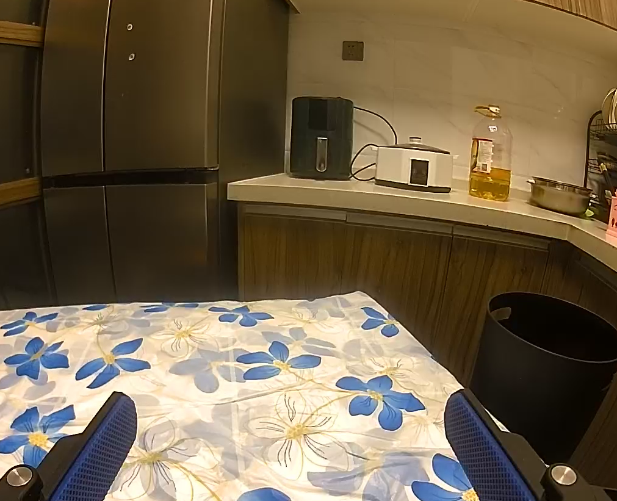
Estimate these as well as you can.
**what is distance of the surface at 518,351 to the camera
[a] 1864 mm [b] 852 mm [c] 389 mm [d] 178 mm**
c

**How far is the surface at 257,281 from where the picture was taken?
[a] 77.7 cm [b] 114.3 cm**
b

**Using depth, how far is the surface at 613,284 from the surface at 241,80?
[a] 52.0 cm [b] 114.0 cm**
b

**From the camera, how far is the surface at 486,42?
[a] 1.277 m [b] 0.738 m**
a

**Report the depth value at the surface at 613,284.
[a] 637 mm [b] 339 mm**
a

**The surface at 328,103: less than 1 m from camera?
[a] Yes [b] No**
b

